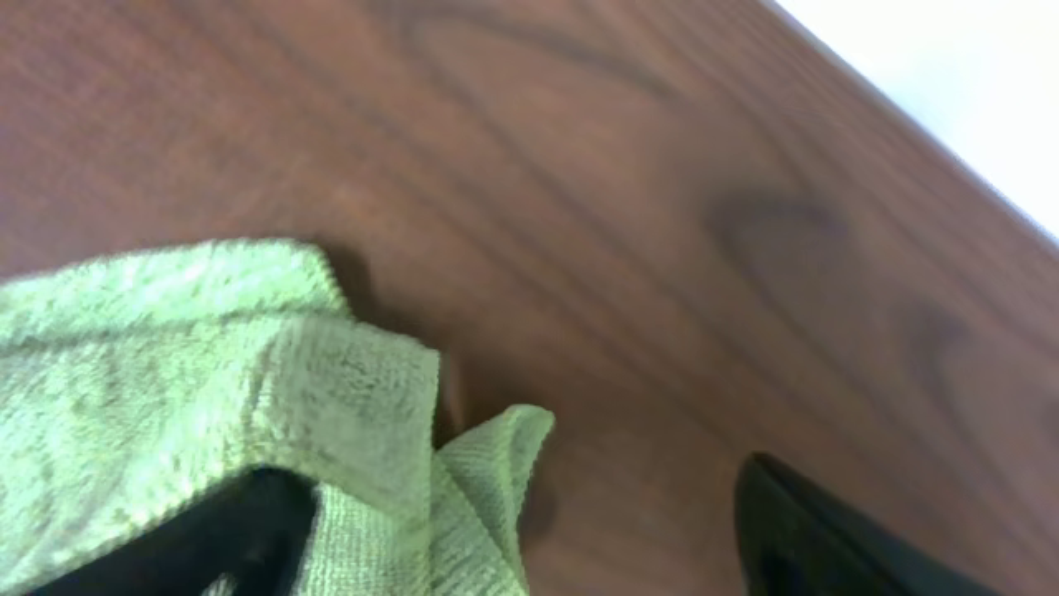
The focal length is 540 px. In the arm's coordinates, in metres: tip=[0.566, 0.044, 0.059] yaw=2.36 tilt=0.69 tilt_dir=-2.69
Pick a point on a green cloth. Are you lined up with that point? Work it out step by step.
Green cloth: at (196, 370)
Going straight down, the gripper lands at: (475, 465)
Error right in the image ≈ -0.069 m
Error up in the image ≈ 0.023 m
Image right, in the arm's axes = (cos(yaw), sin(yaw)) = (cos(2.36), sin(2.36)) = (-0.710, 0.704)
Image up, in the arm's axes = (-sin(yaw), cos(yaw)) = (-0.704, -0.710)
Move = error right · image right + error up · image up = -0.069 · (-0.710, 0.704) + 0.023 · (-0.704, -0.710) = (0.033, -0.065) m
Goal = tip + move = (0.566, 0.044) + (0.033, -0.065) = (0.599, -0.021) m
Length of the move = √(0.033² + (-0.065)²) = 0.073 m
Lined up (within 0.02 m)? 0.073 ≥ 0.02, so no
